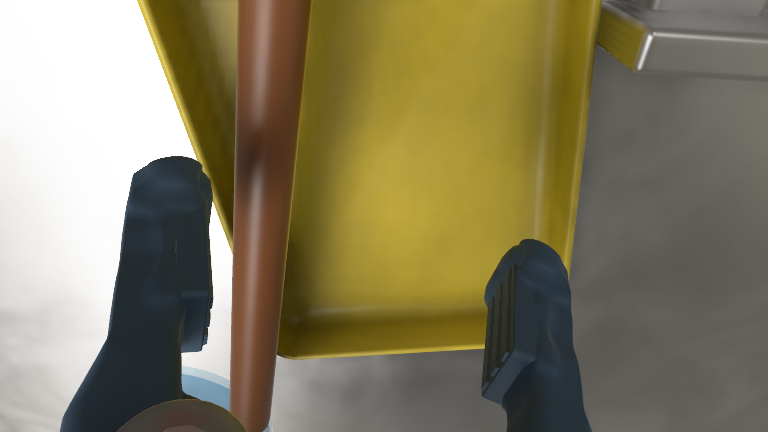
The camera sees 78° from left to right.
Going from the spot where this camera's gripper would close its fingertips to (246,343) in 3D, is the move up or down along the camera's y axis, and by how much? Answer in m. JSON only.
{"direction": "down", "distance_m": 0.037}

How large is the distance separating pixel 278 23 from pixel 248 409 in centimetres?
13.8

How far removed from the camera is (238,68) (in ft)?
0.364

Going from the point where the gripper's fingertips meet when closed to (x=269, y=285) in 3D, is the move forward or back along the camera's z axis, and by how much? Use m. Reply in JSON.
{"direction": "forward", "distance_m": 0.022}

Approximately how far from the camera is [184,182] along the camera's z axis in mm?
99

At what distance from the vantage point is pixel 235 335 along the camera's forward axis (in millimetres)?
158

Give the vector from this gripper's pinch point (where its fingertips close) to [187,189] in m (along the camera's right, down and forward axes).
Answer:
(-0.035, -0.010, -0.024)

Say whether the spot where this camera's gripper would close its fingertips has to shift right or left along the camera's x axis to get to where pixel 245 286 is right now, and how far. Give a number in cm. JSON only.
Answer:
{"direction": "left", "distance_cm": 3.6}

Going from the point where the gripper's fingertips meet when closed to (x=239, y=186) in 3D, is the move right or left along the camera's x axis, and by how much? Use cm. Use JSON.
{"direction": "left", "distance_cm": 3.2}

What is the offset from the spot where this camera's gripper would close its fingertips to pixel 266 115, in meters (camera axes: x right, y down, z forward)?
(-0.022, -0.028, -0.010)

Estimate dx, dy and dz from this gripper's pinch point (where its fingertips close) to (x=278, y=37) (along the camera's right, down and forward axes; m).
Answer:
(-0.017, -0.043, -0.020)

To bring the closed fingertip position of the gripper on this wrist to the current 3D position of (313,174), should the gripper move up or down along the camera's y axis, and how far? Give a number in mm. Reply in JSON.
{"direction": "up", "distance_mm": 19}

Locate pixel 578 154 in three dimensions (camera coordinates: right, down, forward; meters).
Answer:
(0.054, -0.017, 0.134)

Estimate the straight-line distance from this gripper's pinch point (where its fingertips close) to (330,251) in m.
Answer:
0.059

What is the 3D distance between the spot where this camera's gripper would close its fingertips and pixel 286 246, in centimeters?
3.2

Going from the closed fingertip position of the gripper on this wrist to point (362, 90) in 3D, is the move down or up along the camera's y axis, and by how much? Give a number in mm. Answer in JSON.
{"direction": "up", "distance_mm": 42}

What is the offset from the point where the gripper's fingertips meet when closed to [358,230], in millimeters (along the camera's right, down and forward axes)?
(-3, 1, 51)

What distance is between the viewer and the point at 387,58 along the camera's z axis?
5.47 inches
